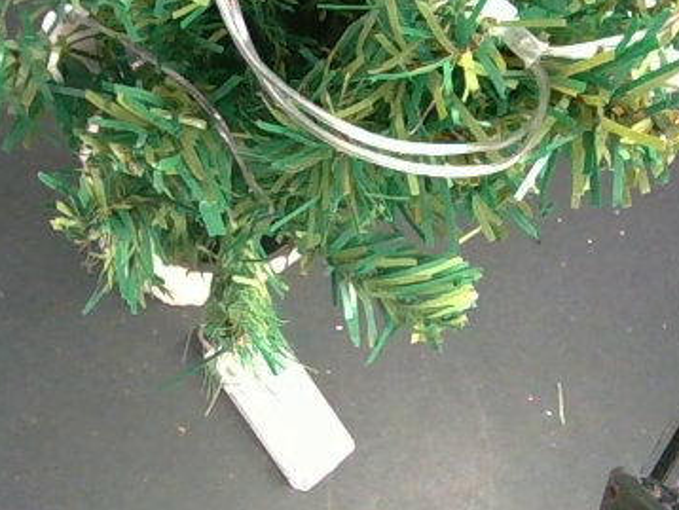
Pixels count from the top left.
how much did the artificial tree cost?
Can't tell from the photo.
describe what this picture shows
A close view of an artificial green tree with clear wire or tubing looped across its branches and a white tag-like piece below it, over a dark gray surface with a few small scraps on it.
What depth does the camera see the surface at x=621, y=57 at (mm)? Just the number.
140
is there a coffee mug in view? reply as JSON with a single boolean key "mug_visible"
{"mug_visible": false}
From this vantage point, how far off is the surface at x=524, y=33 (mm)? Just the number.
144
